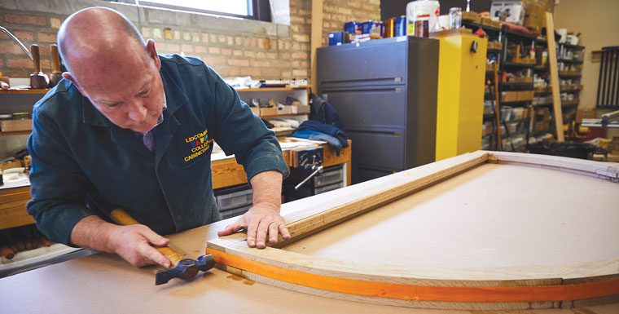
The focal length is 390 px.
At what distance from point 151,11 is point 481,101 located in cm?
354

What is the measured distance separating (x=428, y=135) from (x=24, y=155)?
3.39 meters

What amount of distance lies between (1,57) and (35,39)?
0.80 ft

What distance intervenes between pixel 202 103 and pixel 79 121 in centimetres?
36

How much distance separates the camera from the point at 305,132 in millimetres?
3613

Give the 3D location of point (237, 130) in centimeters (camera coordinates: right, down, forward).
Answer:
(-24, -9, 131)

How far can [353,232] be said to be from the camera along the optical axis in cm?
117

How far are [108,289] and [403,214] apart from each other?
0.90 m

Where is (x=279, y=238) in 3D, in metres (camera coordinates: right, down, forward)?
(-0.08, 0.21, 1.01)

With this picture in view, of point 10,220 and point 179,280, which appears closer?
point 179,280

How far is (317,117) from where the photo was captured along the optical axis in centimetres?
389

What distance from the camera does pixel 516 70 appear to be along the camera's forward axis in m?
6.31

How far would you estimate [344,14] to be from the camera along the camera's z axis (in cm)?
453

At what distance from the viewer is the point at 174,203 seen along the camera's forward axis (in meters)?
1.24

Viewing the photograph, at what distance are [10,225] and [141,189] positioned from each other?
135 centimetres

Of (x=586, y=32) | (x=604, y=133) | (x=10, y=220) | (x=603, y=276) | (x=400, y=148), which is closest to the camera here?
(x=603, y=276)

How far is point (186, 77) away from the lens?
1248 millimetres

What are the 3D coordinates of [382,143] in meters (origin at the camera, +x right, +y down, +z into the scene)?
(0.73, -0.14, 3.87)

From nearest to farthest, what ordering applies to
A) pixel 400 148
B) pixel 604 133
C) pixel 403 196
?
pixel 403 196 < pixel 400 148 < pixel 604 133

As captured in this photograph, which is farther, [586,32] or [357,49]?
[586,32]

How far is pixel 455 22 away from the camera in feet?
13.4

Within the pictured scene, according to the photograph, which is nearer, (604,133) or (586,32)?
(604,133)

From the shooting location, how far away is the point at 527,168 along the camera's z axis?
79.0 inches
